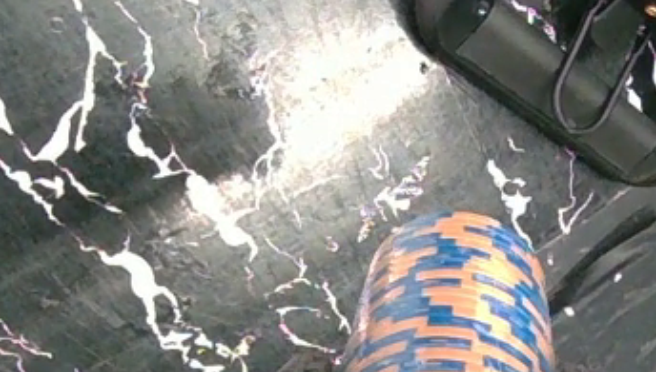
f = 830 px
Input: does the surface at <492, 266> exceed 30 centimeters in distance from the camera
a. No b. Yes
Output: a. No
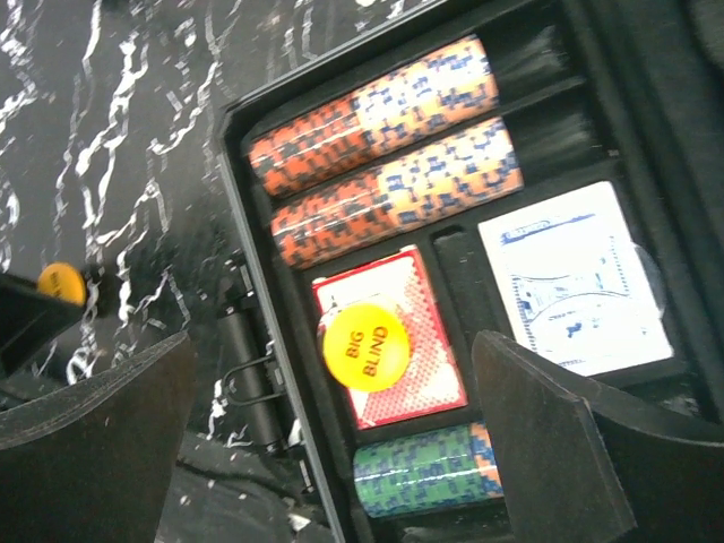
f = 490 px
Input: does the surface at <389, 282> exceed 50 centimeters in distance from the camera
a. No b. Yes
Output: a. No
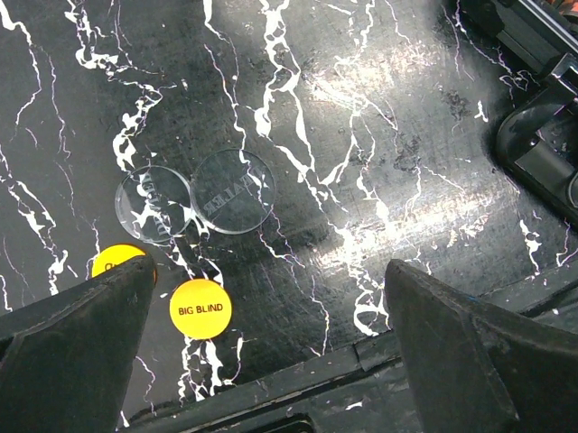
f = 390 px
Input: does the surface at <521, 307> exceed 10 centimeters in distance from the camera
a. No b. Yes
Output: b. Yes
